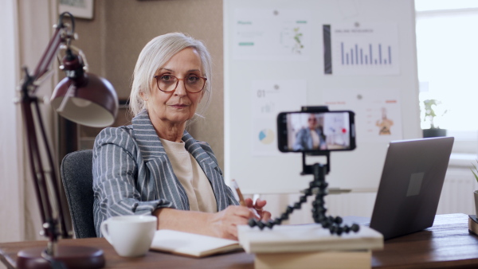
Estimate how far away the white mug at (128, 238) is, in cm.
90.1
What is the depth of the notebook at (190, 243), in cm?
97.3
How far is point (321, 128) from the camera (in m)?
0.846
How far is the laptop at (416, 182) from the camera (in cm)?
111.1
